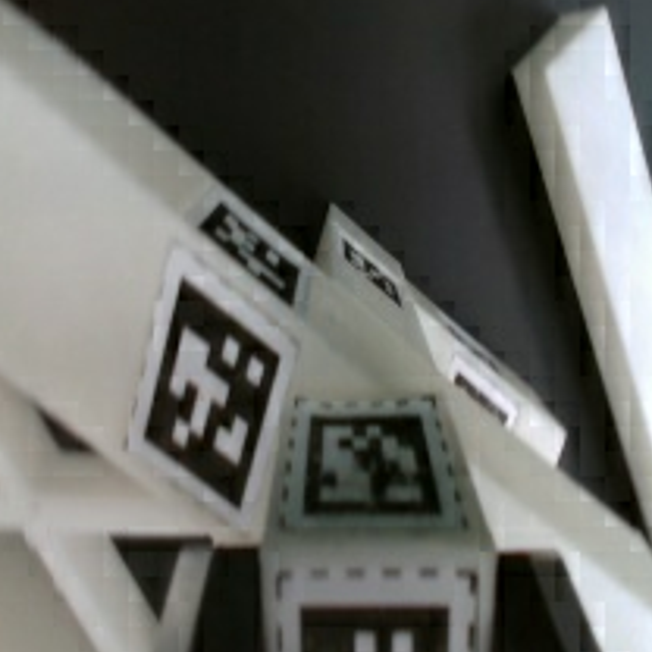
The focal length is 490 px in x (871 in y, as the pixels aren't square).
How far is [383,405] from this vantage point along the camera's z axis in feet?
0.287

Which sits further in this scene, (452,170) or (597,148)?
(452,170)

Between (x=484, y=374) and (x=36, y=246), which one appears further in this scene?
(x=484, y=374)

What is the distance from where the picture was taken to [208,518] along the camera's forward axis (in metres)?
0.098

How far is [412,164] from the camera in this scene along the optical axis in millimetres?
186

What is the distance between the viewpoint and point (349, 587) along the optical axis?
0.063m

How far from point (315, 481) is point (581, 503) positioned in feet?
0.284

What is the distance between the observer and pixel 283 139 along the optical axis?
0.186 meters

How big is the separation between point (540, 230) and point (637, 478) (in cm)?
6.5

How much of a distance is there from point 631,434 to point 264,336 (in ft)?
0.506

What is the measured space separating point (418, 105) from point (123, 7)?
109 mm

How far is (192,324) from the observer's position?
0.092 m

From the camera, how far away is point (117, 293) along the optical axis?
9.1cm

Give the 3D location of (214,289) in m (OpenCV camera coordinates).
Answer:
(-0.020, -0.004, 0.091)

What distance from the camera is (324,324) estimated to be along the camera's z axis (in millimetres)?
98

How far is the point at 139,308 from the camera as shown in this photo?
0.091 meters

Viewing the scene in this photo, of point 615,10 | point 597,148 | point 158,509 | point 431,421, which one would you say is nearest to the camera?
point 431,421

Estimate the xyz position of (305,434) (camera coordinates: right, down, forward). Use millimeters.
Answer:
(-3, 10, 79)

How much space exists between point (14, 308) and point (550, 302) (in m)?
0.178

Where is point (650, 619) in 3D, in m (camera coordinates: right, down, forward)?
(0.074, 0.038, 0.113)

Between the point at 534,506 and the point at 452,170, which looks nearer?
the point at 534,506

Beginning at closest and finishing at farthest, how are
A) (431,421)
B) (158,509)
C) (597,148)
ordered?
(431,421) → (158,509) → (597,148)

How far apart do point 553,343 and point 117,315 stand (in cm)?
16.6
